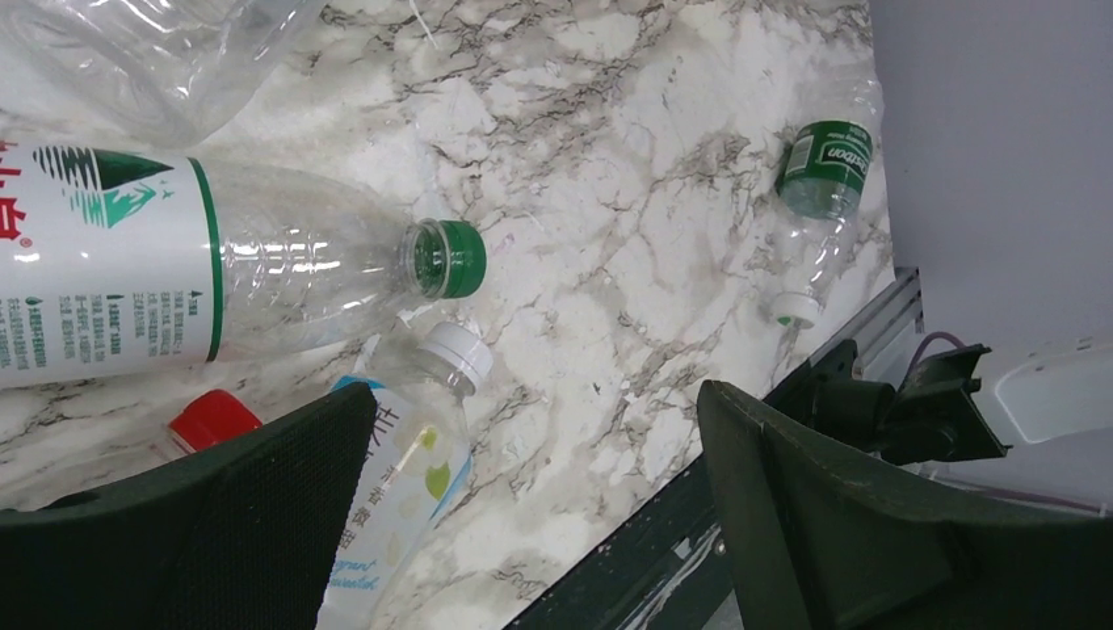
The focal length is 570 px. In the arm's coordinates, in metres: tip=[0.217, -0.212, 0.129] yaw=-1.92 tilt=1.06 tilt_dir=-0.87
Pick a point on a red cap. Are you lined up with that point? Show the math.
Red cap: pixel (214, 420)
Where the gripper would land if lowered straight down: (391, 369)
Error right in the picture: about -0.059 m
Error up in the picture: about -0.012 m
Picture right, in the arm's axes = (cos(yaw), sin(yaw)) = (cos(-1.92), sin(-1.92)) = (-0.342, -0.940)
Picture up, in the arm's axes = (-sin(yaw), cos(yaw)) = (0.940, -0.342)
Move = error right * picture right + error up * picture up = -0.059 * (-0.342, -0.940) + (-0.012) * (0.940, -0.342) = (0.009, 0.060) m
Target = tip + move = (0.217, -0.212) + (0.009, 0.060) = (0.226, -0.152) m
Distance to move = sqrt(0.009^2 + 0.060^2) = 0.061 m
Lined up (within 0.02 m)? 0.061 >= 0.02, so no
